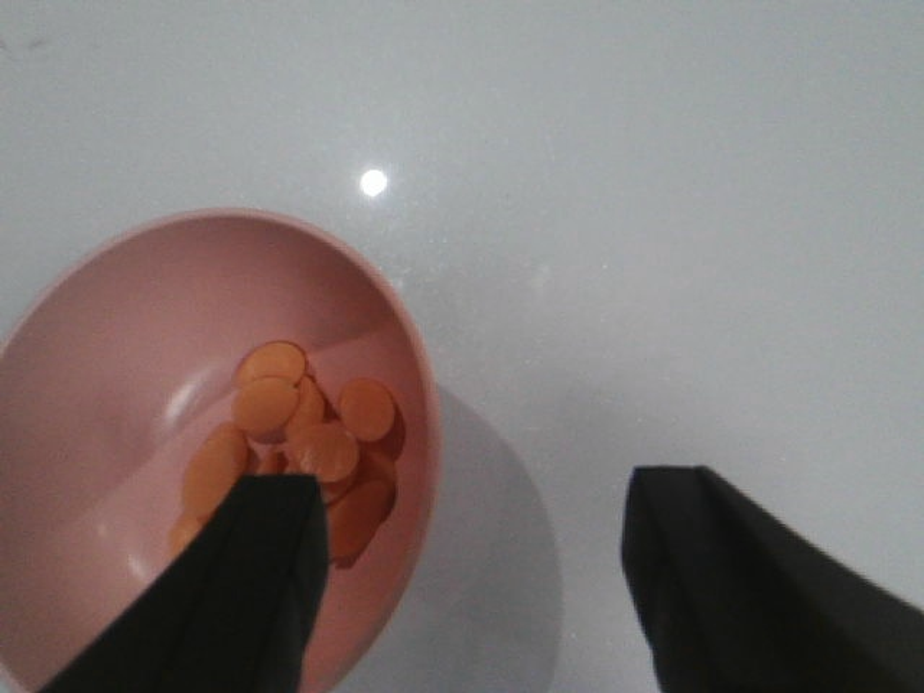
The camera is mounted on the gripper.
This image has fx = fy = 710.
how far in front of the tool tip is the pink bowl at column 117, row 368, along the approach Roughly 11.4 centimeters ahead of the tips.
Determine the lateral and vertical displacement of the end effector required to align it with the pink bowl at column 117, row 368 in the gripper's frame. Go 11.4 centimeters to the left and 2.3 centimeters down.
